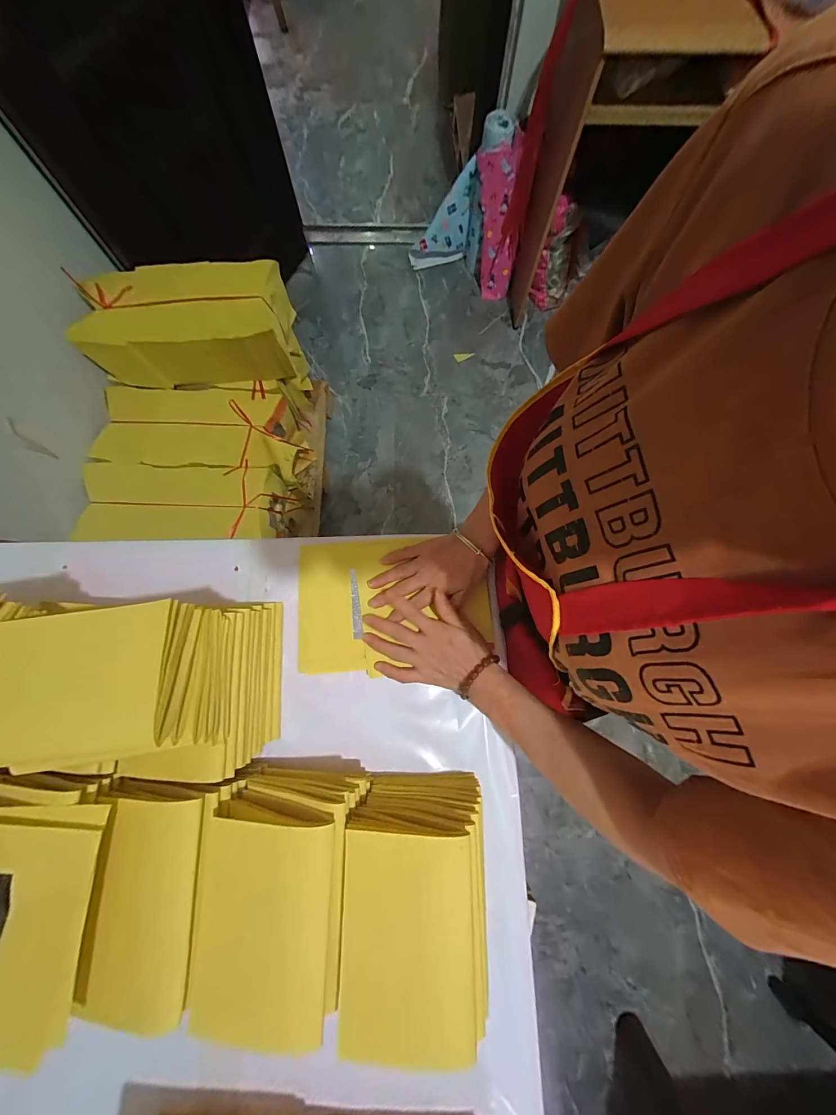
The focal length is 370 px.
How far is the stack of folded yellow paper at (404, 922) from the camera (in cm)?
35.0
